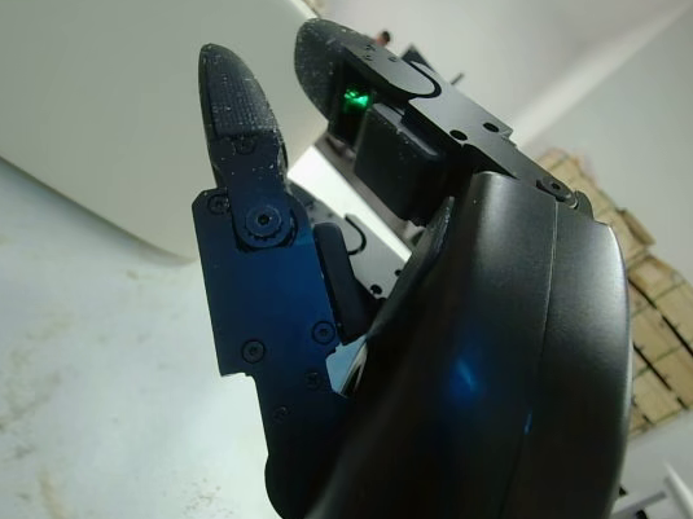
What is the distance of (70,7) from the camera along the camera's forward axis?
7.27 inches

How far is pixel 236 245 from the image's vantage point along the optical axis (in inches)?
2.99

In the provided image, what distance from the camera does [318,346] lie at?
0.073 meters

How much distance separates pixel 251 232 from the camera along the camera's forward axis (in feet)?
0.248

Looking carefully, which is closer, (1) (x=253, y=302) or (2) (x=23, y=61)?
(1) (x=253, y=302)

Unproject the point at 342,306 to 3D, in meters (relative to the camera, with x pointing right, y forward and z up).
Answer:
(-0.001, 0.078, -0.009)

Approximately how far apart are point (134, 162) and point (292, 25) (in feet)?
0.389

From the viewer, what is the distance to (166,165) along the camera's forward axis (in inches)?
8.96

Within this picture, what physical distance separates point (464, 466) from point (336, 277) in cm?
4.1

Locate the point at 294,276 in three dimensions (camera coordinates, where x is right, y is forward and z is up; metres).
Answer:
(-0.010, 0.075, -0.003)

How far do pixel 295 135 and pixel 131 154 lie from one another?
0.095 metres

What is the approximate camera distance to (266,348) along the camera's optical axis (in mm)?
73

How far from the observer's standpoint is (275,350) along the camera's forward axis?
0.239ft

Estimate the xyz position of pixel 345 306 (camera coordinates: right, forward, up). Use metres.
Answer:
(0.000, 0.078, -0.009)

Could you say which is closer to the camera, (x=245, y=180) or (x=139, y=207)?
(x=245, y=180)

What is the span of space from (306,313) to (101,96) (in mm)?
205

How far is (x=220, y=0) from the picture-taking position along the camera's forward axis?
0.596ft

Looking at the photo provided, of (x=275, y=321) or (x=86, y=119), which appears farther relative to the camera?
(x=86, y=119)

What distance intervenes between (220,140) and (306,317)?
40 millimetres

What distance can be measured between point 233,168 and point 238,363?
0.125 ft

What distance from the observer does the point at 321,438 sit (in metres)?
0.070
